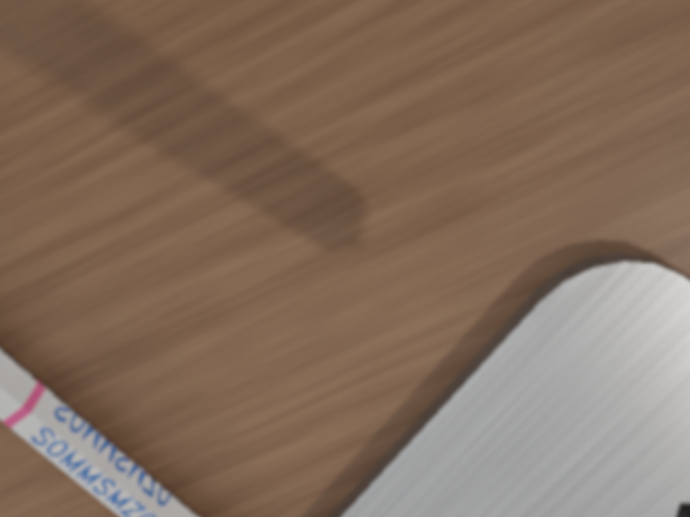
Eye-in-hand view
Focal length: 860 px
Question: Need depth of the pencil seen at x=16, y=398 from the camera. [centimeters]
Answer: Roughly 10.9 centimeters from the viewpoint.

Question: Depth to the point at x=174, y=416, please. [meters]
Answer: Depth: 0.122 meters.

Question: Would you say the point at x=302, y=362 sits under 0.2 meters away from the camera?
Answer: yes

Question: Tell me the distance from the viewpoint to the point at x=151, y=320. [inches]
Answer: Approximately 4.5 inches.

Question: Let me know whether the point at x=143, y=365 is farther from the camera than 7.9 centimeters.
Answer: yes

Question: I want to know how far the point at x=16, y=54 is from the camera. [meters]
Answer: The point at x=16, y=54 sits about 0.094 meters away.

